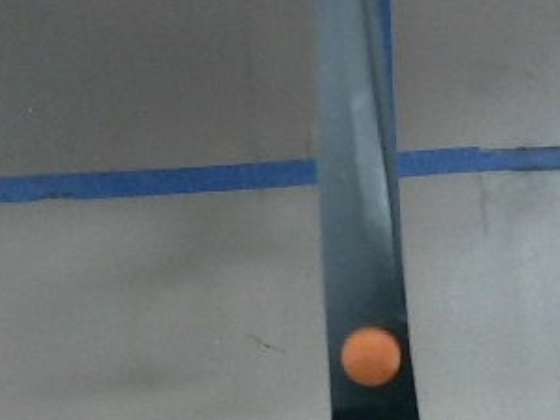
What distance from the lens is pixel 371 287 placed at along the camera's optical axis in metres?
0.150

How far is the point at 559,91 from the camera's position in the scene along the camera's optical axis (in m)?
0.336

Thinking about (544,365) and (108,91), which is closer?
(108,91)

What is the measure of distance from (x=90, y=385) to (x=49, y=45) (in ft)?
0.439

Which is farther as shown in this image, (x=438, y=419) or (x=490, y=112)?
(x=438, y=419)

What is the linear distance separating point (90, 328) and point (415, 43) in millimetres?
168

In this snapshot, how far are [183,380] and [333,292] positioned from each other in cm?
21.3

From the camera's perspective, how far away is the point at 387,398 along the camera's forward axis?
14.8 cm

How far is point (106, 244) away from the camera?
13.44 inches

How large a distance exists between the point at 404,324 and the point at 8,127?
0.227m

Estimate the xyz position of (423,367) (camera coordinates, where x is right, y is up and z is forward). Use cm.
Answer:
(5.9, -6.5, 35.5)

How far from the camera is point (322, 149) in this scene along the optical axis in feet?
0.494

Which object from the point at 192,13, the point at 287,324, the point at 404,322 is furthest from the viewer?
the point at 287,324

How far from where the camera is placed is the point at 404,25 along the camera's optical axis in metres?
0.330

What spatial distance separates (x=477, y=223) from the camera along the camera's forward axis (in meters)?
0.345

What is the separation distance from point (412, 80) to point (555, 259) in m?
0.093

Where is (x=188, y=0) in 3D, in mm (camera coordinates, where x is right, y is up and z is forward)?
(-33, 77, 327)

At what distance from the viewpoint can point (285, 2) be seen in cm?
32.8

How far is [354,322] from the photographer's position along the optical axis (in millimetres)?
151

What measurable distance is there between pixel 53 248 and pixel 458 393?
17.4cm

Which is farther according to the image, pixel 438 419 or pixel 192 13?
pixel 438 419

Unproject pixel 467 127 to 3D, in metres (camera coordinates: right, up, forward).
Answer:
(0.073, 0.032, 0.338)

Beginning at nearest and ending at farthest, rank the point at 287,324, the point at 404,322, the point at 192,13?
the point at 404,322
the point at 192,13
the point at 287,324
